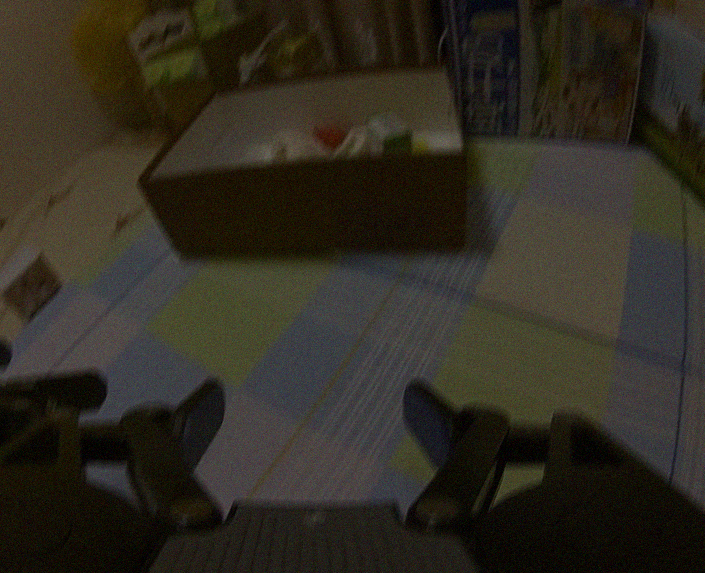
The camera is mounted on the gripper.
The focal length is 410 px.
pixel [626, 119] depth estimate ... 19.0 inches
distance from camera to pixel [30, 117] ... 49.2 inches
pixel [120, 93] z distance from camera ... 60.6 inches
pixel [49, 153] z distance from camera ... 54.8 inches
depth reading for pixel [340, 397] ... 13.3 inches
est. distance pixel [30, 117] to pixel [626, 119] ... 76.4 inches
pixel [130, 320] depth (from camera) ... 16.8 inches
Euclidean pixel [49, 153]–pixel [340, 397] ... 70.6 inches
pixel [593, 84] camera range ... 18.1 inches
